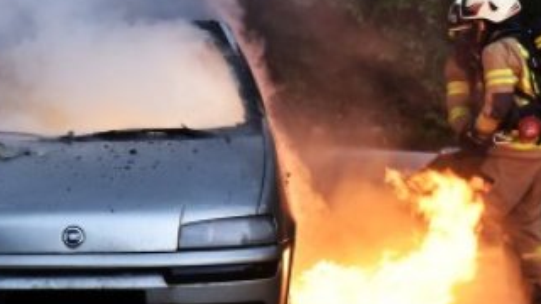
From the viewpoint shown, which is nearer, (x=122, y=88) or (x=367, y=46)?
(x=122, y=88)

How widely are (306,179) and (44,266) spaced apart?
699 centimetres

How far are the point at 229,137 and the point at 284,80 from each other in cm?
933

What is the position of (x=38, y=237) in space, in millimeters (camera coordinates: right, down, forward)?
(-811, 298, 10824)

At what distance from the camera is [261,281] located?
11.0 metres

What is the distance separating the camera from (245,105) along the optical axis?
12.8 meters

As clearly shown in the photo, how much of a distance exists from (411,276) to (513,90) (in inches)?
50.7

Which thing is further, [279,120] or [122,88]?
[279,120]

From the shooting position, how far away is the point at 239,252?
35.9ft

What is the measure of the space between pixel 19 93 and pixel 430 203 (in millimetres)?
4419

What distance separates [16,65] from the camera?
13.3 m

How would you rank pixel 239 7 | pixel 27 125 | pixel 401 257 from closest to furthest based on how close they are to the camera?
pixel 27 125, pixel 401 257, pixel 239 7

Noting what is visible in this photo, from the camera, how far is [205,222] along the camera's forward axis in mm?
10951

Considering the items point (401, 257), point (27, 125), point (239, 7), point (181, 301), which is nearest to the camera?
point (181, 301)

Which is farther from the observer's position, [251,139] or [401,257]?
[401,257]

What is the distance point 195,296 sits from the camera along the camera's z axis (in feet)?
35.4

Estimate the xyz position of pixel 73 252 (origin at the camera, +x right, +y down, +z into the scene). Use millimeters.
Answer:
(-684, 350, 10779)

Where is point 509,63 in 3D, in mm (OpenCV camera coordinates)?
(1258, -468, 16436)

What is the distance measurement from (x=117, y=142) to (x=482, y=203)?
4.96m

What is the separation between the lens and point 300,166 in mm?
17547

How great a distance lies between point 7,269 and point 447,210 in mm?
6400

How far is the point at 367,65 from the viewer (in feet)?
71.2

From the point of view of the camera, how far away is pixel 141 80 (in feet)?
42.6
